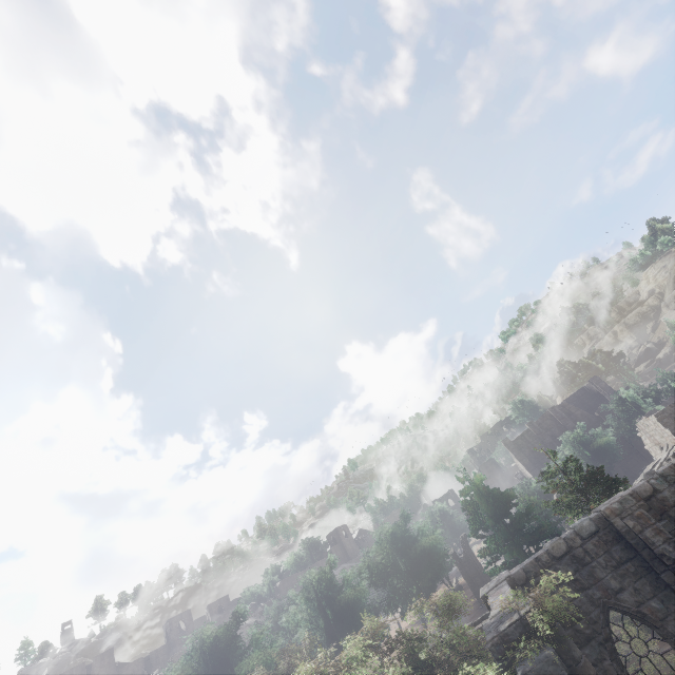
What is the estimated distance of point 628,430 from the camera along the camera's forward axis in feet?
148

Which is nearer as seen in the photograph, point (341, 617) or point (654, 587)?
point (654, 587)

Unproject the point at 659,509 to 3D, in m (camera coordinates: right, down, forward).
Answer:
(10.57, 5.66, 11.07)

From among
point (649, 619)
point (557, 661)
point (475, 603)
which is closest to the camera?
point (557, 661)

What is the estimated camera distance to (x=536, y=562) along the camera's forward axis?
11.5 meters

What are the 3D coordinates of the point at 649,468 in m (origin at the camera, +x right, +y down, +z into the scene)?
(29.33, 12.36, 31.77)

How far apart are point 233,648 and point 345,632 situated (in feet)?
40.3

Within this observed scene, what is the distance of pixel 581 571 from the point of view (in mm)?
11031

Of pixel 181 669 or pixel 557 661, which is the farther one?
pixel 181 669

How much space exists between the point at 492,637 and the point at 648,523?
23.8 ft

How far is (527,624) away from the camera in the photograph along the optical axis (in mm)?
7328

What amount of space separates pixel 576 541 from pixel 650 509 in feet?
8.19

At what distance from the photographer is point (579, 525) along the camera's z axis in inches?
453

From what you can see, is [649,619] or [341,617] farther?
[341,617]

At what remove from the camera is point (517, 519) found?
2491 cm

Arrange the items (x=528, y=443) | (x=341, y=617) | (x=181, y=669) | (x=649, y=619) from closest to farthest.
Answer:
(x=649, y=619) < (x=181, y=669) < (x=341, y=617) < (x=528, y=443)

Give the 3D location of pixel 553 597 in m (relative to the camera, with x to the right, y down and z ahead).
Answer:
(4.63, 5.58, 7.25)

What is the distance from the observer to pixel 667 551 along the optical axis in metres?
10.2

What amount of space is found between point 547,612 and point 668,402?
165 ft

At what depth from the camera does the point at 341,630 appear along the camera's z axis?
35062 mm

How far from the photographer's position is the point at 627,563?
10.8 m

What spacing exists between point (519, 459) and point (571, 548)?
50.4 m

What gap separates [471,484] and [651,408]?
32.9 metres
